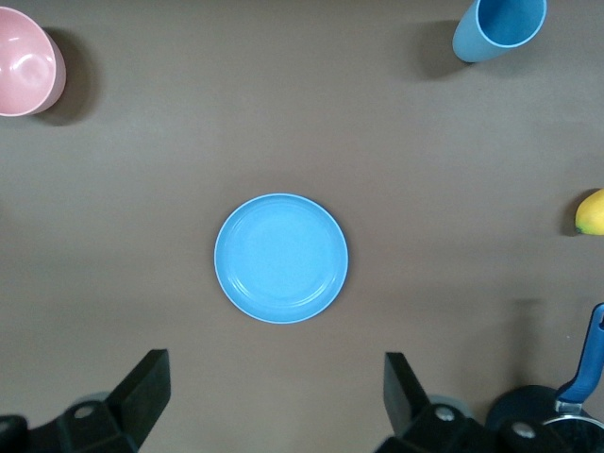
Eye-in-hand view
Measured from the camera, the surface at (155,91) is 53.3cm away.
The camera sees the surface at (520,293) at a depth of 57.1cm.
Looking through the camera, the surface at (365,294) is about 57.7cm away.
